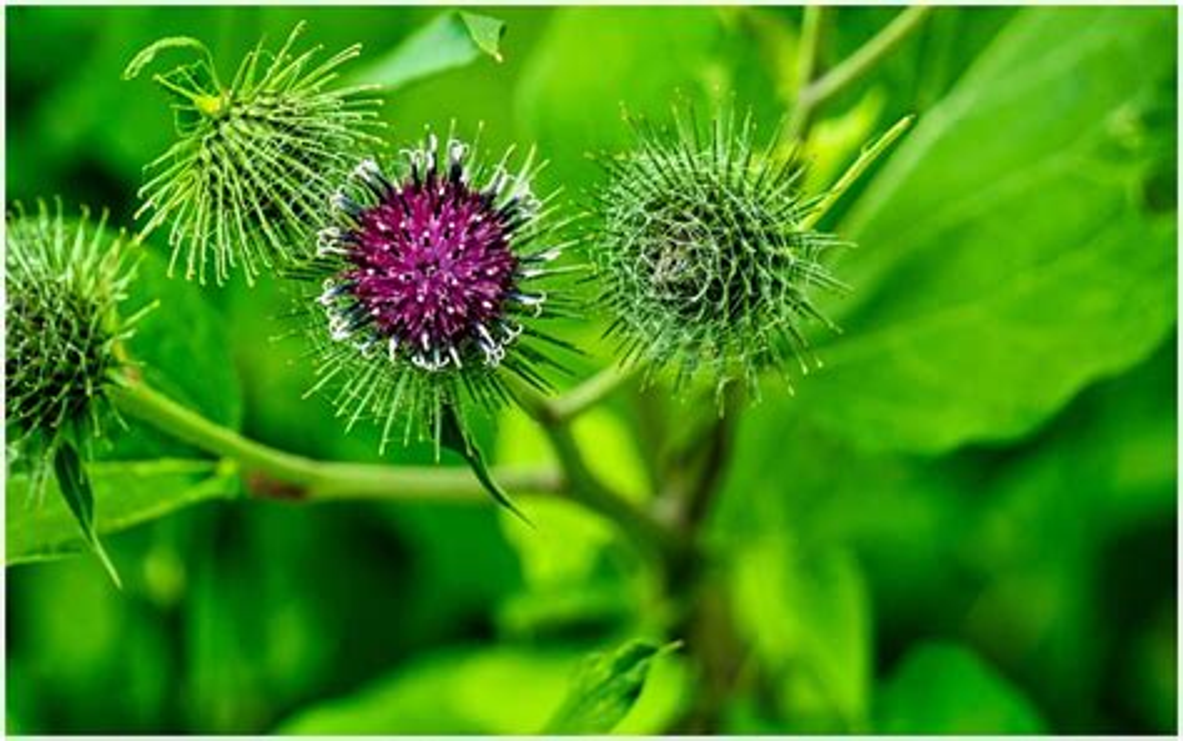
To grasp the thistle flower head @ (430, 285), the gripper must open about 2.6 cm.
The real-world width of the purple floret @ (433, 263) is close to 1.8 cm.
